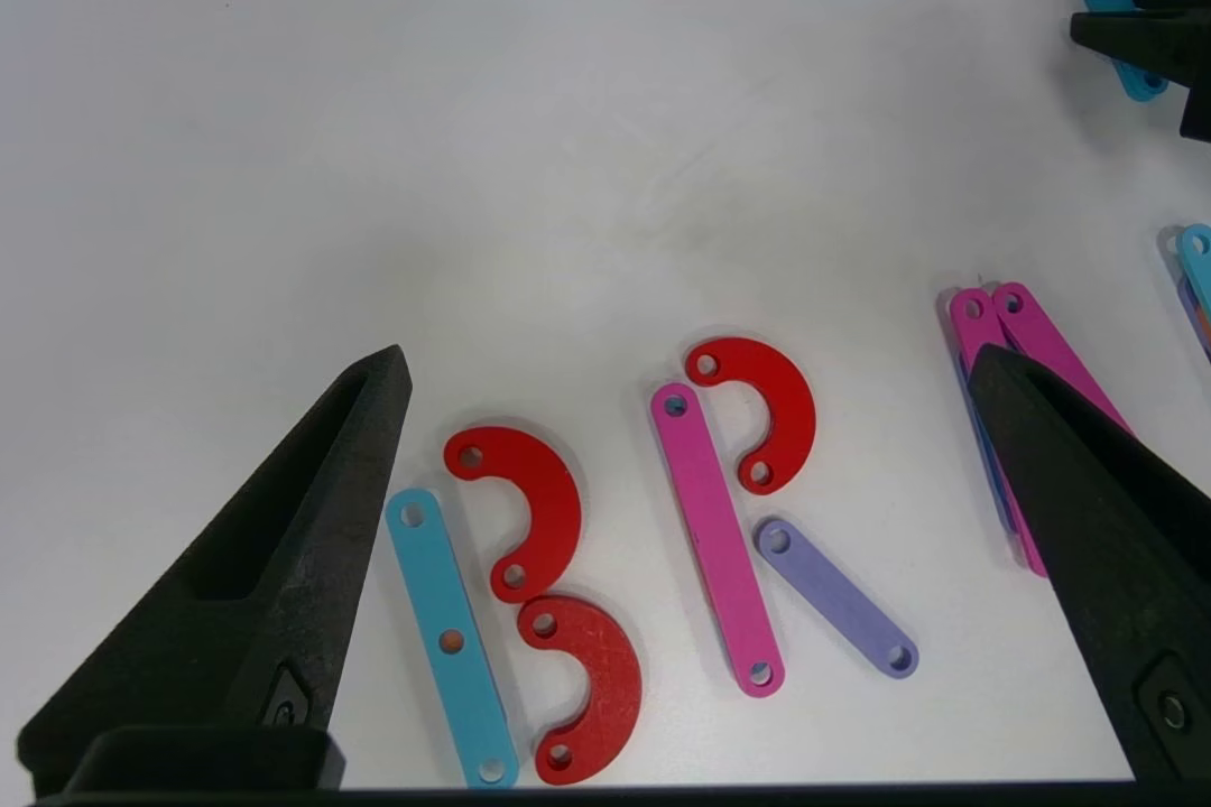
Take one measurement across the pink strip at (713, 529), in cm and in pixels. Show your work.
True size ≈ 13.2 cm
Edge pixels: (668, 383), (765, 695)
Size in the image = √((765 - 668)² + (695 - 383)²) = 327 px
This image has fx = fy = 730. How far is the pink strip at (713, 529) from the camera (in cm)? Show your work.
Distance = focal length × true size / size in the image = 730 × 13.2 / 327 = 29.5 cm
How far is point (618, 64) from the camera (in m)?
0.326
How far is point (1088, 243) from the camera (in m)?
0.342
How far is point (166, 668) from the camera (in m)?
0.067
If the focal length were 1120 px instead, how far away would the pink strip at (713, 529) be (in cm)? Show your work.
Distance = focal length × true size / size in the image = 1120 × 13.2 / 327 = 45.2 cm
